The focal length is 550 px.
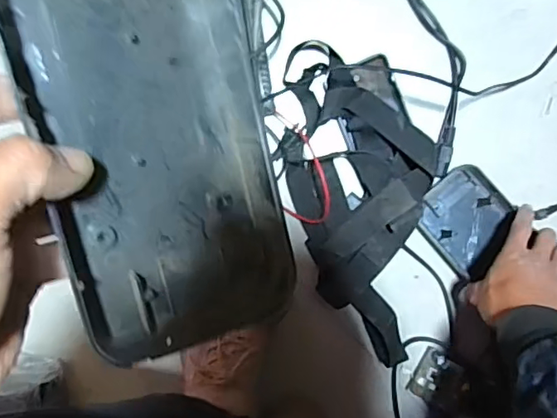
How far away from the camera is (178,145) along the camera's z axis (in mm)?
271

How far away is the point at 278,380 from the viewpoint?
687mm

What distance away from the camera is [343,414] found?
0.714 metres

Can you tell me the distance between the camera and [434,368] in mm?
690

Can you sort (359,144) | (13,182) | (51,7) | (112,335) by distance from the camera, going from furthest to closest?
(359,144)
(112,335)
(51,7)
(13,182)

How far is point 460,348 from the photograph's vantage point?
70.0 centimetres

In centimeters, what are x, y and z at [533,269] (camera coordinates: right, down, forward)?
(27.0, 6.4, 57.8)

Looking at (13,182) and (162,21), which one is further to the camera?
(162,21)

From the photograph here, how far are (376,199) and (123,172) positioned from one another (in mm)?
427

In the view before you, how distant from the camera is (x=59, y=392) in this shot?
685 millimetres

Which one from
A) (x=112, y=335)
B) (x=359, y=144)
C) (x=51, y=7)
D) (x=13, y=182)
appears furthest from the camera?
(x=359, y=144)

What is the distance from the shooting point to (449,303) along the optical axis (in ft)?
2.324

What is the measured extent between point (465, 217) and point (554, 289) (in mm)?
152

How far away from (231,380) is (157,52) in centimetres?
43.2

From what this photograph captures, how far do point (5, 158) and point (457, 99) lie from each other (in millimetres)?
603

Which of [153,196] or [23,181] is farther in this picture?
[153,196]

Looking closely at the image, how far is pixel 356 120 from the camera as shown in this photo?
0.642 meters

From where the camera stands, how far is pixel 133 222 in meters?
0.264

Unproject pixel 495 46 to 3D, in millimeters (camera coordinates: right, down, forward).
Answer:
(274, -205, 691)

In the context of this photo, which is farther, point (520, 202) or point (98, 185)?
point (520, 202)

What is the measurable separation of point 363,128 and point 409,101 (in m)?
0.091

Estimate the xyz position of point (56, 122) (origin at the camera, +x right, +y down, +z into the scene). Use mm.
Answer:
(-99, -39, 245)

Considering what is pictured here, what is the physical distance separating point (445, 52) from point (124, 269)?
546 millimetres
